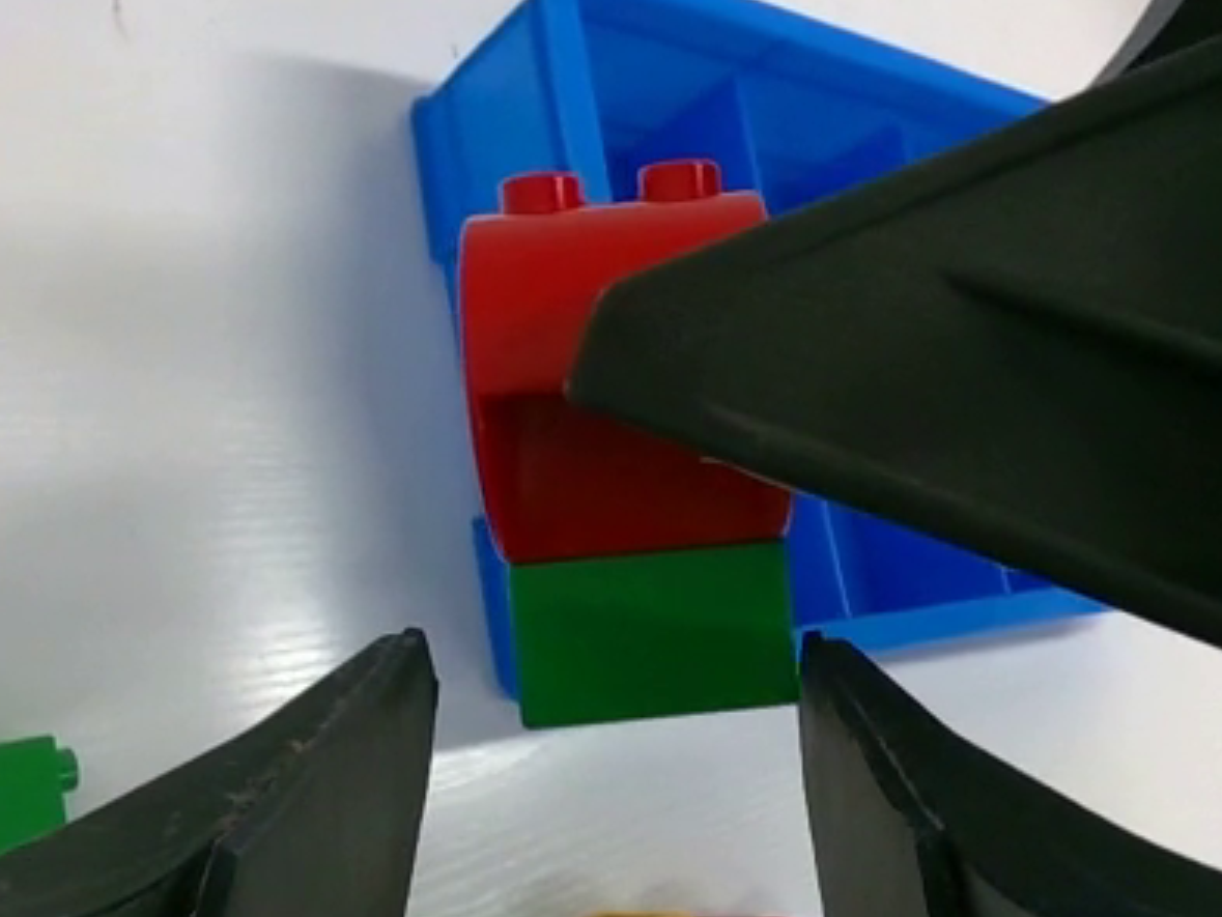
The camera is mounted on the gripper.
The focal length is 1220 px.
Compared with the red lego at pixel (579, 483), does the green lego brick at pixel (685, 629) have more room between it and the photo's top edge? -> yes
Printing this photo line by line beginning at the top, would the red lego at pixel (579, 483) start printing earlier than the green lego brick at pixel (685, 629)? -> yes
